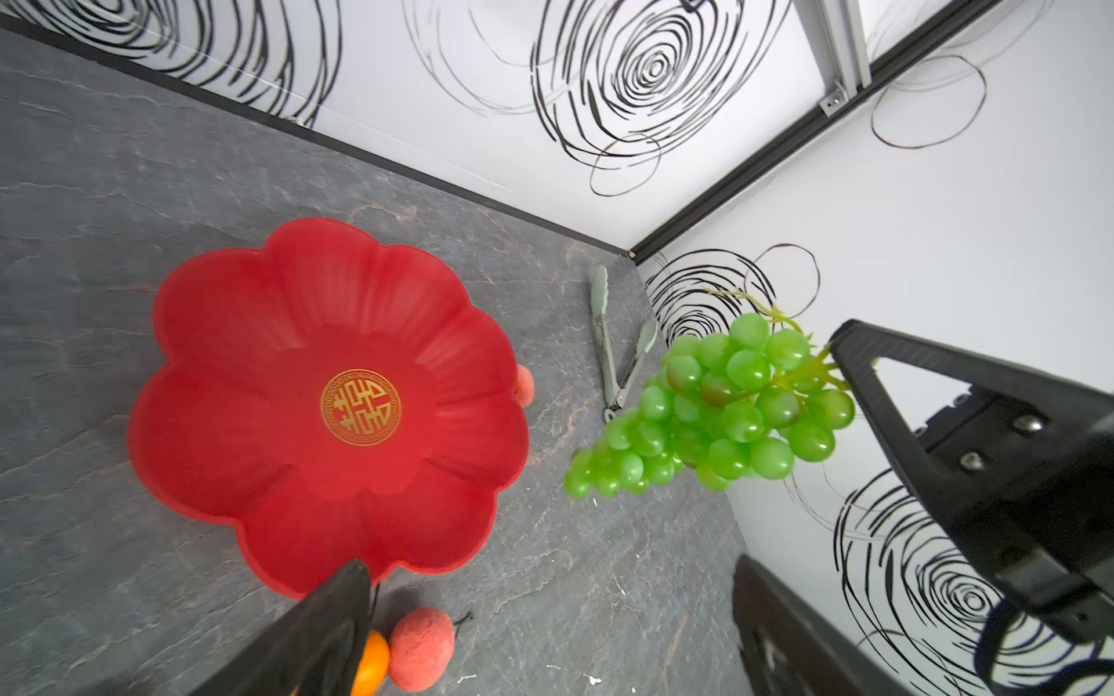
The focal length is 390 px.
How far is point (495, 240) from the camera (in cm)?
51.4
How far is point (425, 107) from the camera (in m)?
0.43
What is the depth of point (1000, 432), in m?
0.15
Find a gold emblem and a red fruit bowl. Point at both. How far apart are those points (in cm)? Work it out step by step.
Gold emblem: at (361, 407), depth: about 30.6 cm
Red fruit bowl: at (331, 421), depth: about 28.7 cm
Difference in the image plane: about 1.6 cm
Depth difference = 30.6 - 28.7 = 1.9 cm
Total distance = sqrt(difference in the image plane^2 + depth difference^2) = sqrt(1.6^2 + 1.9^2) = 2.5 cm
